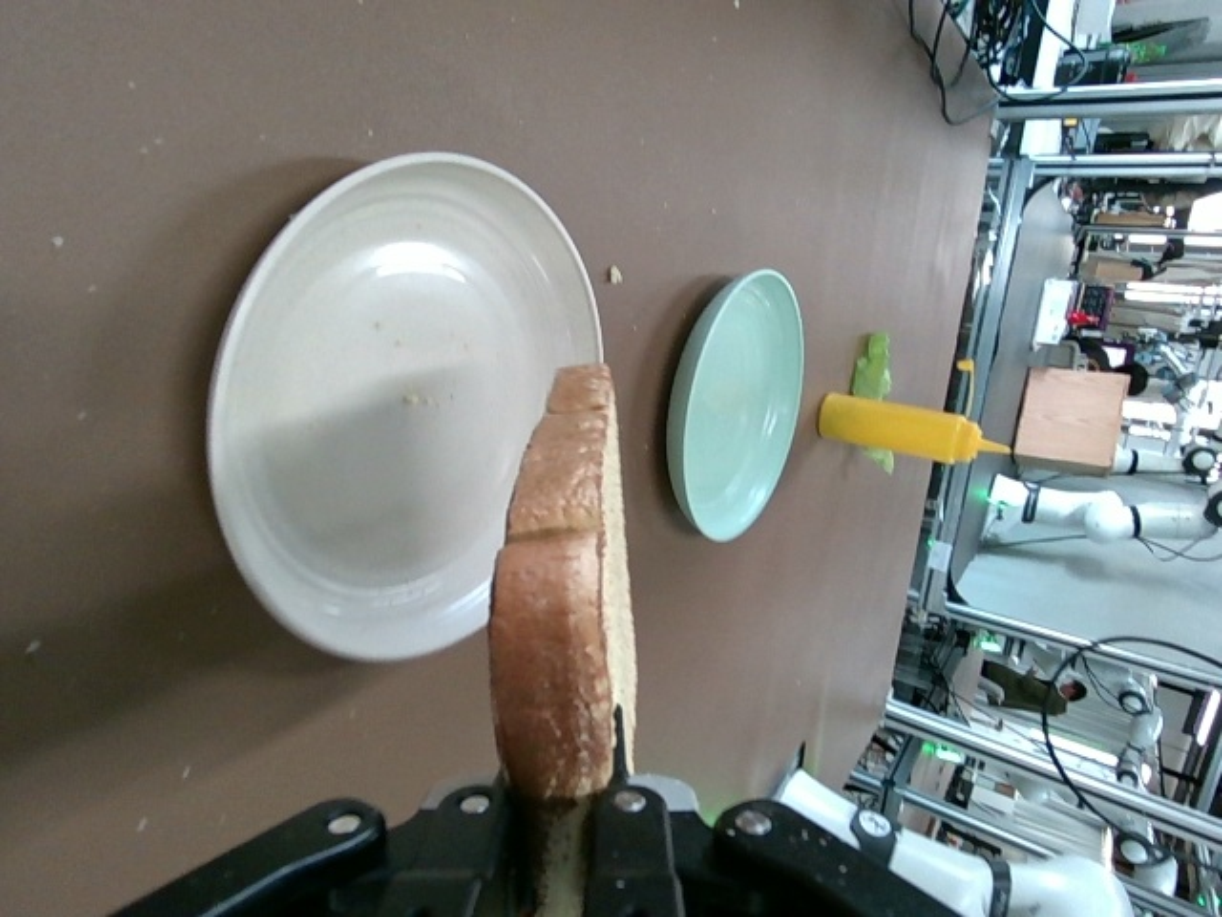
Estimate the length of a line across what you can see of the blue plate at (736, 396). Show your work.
Physical size: about 19.5 cm
Edges: (712, 537), (756, 271)
Size in the image = sqrt((756 - 712)^2 + (537 - 271)^2) = 270 px
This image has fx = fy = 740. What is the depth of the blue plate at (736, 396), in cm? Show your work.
Distance from the camera = focal length * physical size / size in the image = 740 * 19.5 / 270 = 53.4 cm
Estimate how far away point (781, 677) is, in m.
0.872
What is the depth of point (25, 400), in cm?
19.9
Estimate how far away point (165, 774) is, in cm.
25.5
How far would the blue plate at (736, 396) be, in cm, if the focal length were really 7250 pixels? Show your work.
Distance from the camera = focal length * physical size / size in the image = 7250 * 19.5 / 270 = 523.6 cm
